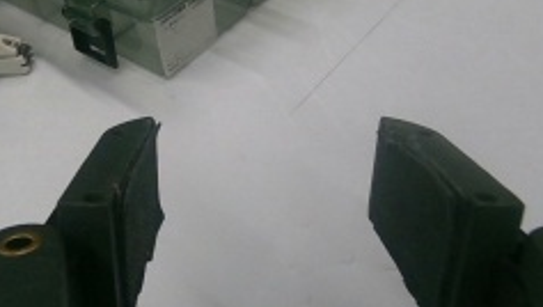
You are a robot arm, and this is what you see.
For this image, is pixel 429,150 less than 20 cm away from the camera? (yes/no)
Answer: yes
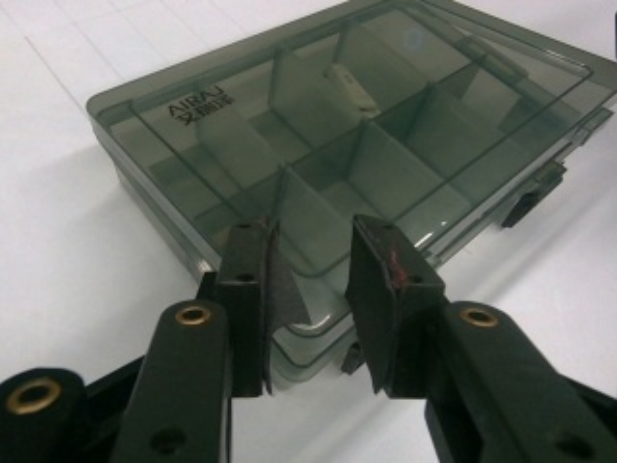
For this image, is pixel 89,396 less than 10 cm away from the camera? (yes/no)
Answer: yes
